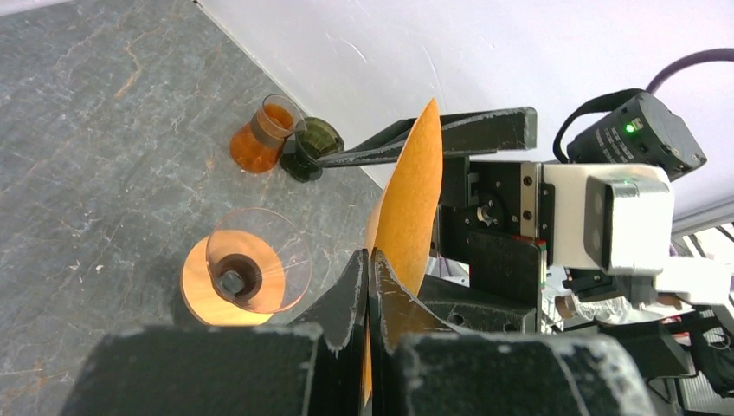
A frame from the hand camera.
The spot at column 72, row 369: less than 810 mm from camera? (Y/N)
Y
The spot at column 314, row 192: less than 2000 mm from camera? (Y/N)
Y
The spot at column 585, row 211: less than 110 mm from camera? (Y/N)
N
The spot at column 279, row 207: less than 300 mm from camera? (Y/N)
N
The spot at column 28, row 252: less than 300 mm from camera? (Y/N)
N
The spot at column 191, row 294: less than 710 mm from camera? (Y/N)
Y
